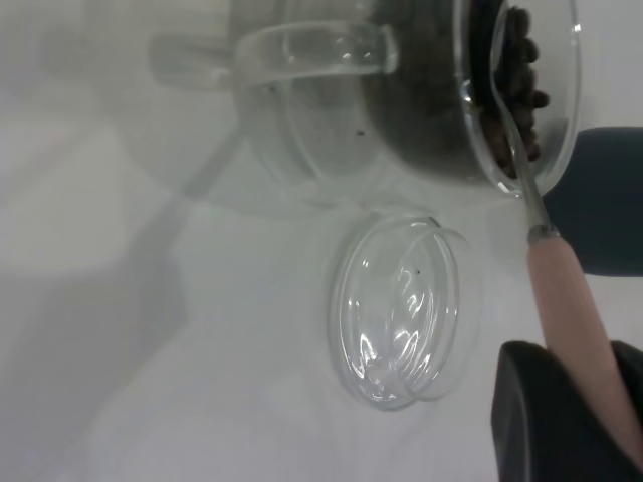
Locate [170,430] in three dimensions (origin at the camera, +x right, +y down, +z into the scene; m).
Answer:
(-0.050, 0.058, 0.195)

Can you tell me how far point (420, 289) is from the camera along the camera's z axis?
29.3 cm

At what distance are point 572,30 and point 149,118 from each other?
15.0 cm

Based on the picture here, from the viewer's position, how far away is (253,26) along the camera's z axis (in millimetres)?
213

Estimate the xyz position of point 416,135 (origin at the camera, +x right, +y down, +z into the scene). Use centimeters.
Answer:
(2.6, -3.4, 18.4)

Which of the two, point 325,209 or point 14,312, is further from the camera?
point 325,209

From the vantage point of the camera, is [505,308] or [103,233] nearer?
[103,233]

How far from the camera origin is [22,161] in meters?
0.159

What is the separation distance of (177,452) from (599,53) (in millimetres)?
399

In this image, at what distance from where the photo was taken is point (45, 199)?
0.538ft

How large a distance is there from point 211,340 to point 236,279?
0.88 inches

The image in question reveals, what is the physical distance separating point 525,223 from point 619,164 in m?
0.060

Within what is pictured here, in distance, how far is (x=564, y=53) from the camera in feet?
0.726

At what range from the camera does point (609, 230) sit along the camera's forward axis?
0.342 metres

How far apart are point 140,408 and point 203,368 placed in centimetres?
2.4

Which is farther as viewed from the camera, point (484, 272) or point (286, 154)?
point (484, 272)

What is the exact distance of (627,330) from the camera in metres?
0.529

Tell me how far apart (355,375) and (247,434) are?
0.195 feet

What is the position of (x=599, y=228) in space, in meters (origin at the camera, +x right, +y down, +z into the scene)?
(0.151, -0.011, 0.346)

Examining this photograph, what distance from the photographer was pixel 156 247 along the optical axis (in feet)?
0.619

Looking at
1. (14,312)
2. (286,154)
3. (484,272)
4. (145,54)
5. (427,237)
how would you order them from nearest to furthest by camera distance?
(14,312), (145,54), (286,154), (427,237), (484,272)

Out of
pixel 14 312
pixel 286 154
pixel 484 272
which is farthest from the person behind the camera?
pixel 484 272

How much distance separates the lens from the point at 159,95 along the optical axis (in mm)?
188
